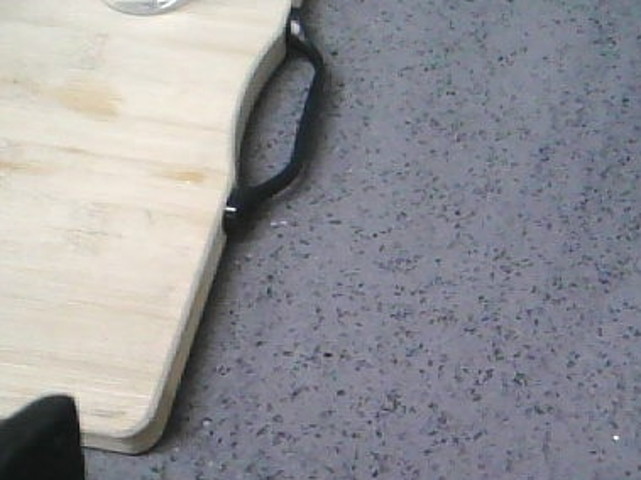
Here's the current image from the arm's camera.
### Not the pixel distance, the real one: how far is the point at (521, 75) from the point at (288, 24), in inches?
4.0 in

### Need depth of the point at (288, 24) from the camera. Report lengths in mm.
350 mm

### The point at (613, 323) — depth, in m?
0.281 m

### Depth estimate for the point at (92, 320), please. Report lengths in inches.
10.5 in

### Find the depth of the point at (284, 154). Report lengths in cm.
32.8 cm

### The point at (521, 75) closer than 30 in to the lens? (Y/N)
Y

